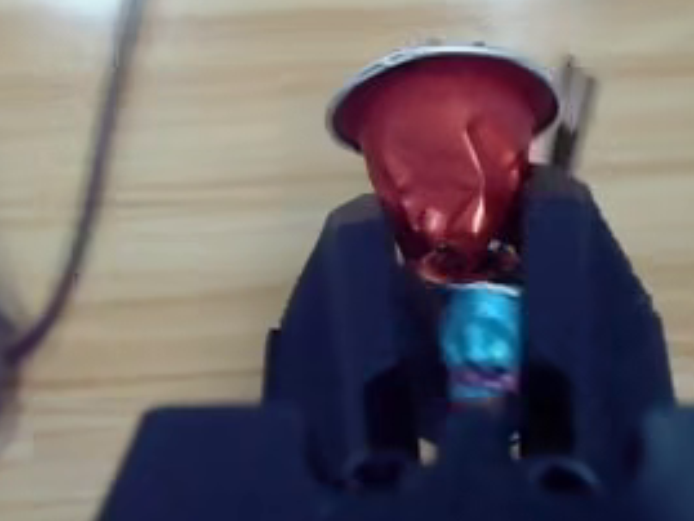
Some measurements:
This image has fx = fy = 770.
Now find how far point (91,150) is from point (687,112). In inches, please.
Answer: around 12.7 inches
Now find how far point (205,174) is from point (163,220). In inches, please.
Answer: around 1.3 inches
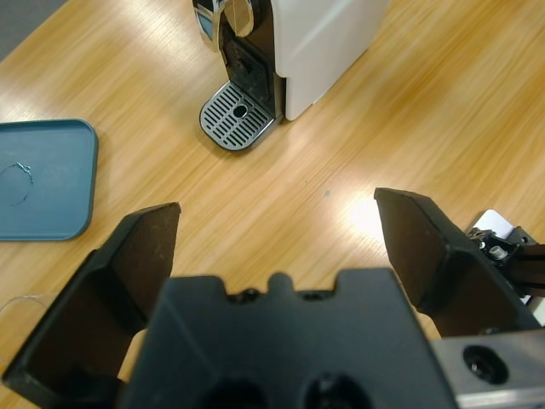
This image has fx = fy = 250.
Now find how far the tray near (43,179) is from the machine near (289,43). In inches, please.
Answer: around 14.7 inches
Now find how far point (404,72) is from point (268,80). In inches, please.
Answer: around 9.0 inches
